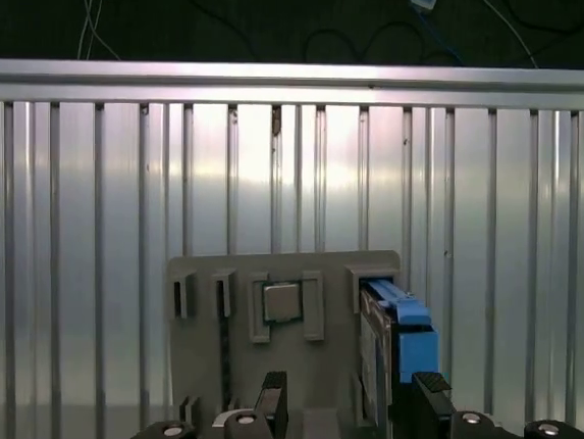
Does the width of the chip at [283, 302] exceed 0.6 inches? (yes/no) Yes.
If I'm looking through this camera, how far away is the chip at [283, 302]? Round it. 14 inches.
